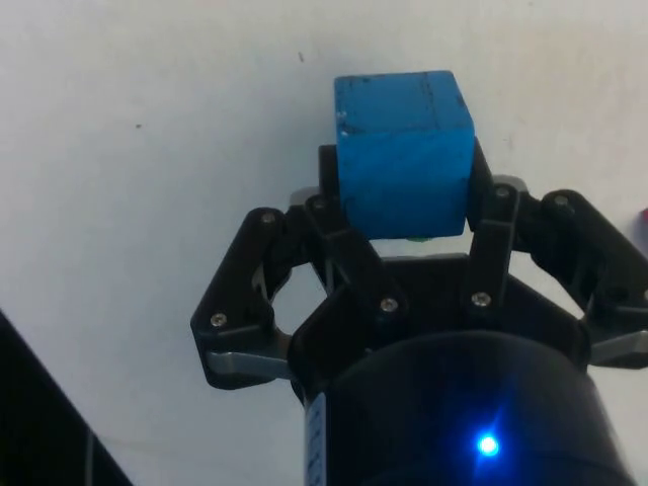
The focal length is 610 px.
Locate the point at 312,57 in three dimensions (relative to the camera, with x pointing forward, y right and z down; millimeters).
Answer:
(352, -8, -112)

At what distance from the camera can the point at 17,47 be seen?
0.359m

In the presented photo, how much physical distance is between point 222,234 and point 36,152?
0.425ft

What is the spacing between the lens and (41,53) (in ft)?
1.184

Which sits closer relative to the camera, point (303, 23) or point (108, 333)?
point (303, 23)

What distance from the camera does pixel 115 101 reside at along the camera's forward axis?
37.7 cm

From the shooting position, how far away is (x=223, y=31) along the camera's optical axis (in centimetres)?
34.6

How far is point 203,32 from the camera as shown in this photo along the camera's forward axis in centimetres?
34.7

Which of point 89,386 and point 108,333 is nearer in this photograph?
point 108,333

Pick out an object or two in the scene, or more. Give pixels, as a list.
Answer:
- blue cube (404,155)

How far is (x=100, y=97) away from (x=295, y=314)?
0.685 feet

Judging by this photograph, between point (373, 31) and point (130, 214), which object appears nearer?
point (373, 31)

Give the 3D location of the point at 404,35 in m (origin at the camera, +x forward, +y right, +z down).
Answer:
(0.341, 0.043, -0.120)

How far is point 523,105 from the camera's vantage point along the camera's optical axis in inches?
14.30

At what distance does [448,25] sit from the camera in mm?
337

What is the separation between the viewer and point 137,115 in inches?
15.03

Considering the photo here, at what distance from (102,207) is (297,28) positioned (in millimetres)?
187

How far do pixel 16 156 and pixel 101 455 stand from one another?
0.343 meters
